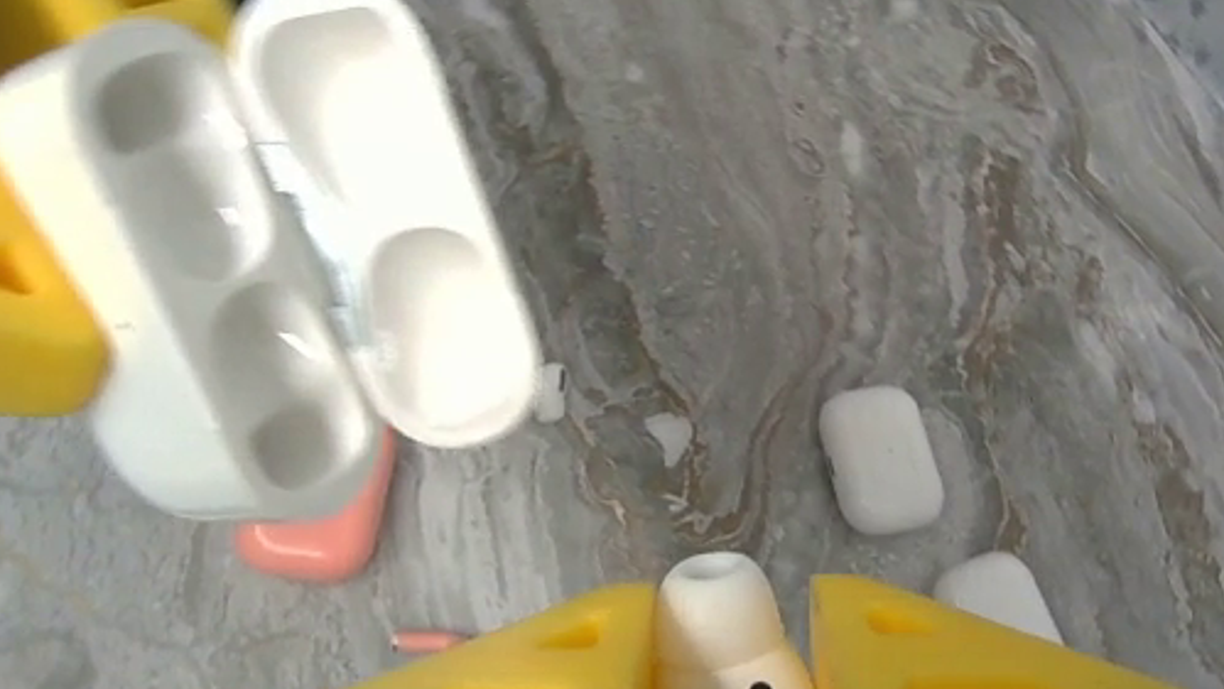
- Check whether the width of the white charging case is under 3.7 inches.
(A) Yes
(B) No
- A
